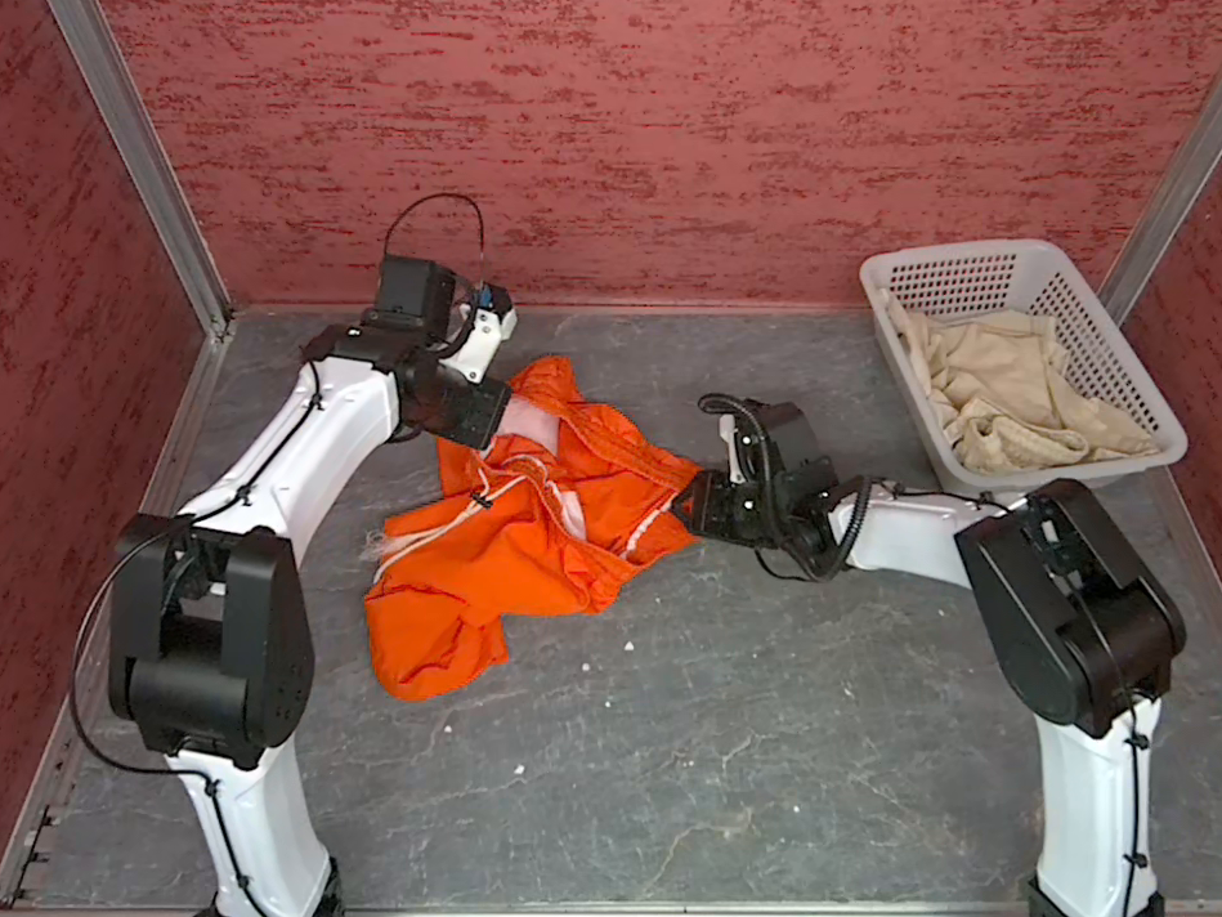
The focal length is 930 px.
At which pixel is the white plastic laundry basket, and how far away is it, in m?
(1014, 374), 1.112 m
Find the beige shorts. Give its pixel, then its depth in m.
(997, 387), 1.109 m
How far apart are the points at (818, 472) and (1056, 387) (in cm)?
45.5
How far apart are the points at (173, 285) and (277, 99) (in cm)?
30.3
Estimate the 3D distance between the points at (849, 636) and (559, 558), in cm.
30.6
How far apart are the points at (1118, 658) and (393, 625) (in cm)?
64.6
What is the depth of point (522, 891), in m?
0.798
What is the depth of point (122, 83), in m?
0.997
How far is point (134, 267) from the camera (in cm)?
108.6
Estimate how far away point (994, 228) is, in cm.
117.0
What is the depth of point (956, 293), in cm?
120.6
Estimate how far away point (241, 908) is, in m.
0.613
